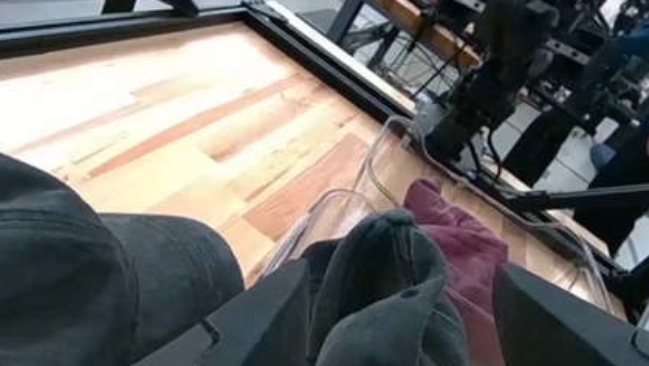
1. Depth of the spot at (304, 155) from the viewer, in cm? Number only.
60.4
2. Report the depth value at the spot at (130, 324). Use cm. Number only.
28.1
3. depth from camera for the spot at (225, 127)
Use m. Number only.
0.566
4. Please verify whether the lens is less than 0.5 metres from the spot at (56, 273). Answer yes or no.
yes
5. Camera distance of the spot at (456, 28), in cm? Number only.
58.1
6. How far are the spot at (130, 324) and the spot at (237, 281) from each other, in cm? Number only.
8.7
